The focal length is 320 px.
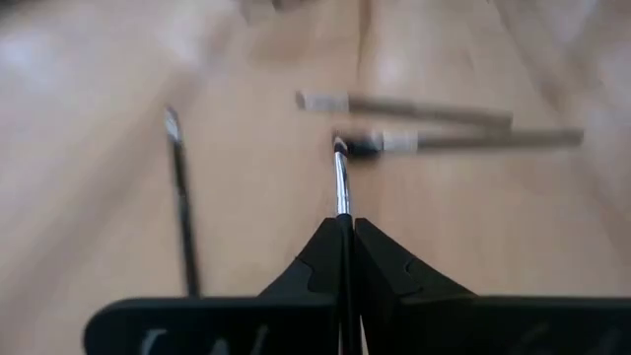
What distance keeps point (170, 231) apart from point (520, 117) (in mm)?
216

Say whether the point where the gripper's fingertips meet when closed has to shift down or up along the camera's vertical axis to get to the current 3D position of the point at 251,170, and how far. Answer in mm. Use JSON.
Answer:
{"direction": "up", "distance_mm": 25}

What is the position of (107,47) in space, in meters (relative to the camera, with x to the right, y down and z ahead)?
(-0.181, -0.114, 0.272)

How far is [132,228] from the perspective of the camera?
0.491 feet

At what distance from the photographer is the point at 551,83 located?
0.756ft

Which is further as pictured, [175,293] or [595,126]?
[595,126]

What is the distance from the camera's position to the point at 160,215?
6.09 inches

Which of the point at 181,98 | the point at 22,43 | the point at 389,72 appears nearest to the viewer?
the point at 181,98

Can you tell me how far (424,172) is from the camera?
17.3cm

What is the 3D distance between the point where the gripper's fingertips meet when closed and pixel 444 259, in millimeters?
55

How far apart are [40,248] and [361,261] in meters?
0.15

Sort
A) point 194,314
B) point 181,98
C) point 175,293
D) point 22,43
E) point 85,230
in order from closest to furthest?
1. point 194,314
2. point 175,293
3. point 85,230
4. point 181,98
5. point 22,43

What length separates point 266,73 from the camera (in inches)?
9.51

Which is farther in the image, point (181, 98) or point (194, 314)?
point (181, 98)

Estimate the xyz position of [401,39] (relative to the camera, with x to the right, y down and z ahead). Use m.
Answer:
(0.073, -0.122, 0.276)

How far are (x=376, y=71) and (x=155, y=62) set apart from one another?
17.6cm

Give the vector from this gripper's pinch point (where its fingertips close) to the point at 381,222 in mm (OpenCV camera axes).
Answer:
(20, 1, 42)

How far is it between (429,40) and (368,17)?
6.9 centimetres

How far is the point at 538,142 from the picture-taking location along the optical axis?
0.19 meters

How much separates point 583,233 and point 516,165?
1.81 inches

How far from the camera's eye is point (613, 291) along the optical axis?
0.421 feet

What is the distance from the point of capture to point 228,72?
24.3 cm

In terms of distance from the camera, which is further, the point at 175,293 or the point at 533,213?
the point at 533,213

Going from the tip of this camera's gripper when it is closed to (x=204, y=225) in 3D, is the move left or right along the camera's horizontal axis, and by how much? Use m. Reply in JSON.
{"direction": "left", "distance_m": 0.064}

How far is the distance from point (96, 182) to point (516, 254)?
0.21m

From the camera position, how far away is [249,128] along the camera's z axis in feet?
0.65

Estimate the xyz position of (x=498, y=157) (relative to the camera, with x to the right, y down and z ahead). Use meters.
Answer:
(0.102, -0.013, 0.180)
